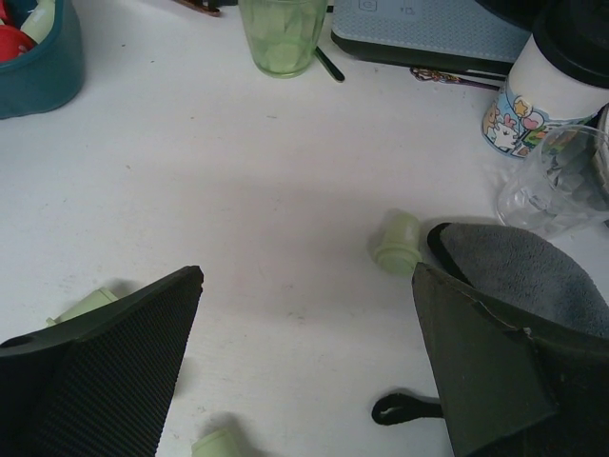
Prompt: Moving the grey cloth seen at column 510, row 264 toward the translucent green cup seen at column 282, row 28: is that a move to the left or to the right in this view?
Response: Left.

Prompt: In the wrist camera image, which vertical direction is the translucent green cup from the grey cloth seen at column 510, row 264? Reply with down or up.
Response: Up.

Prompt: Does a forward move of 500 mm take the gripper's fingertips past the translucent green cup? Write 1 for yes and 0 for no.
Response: 1

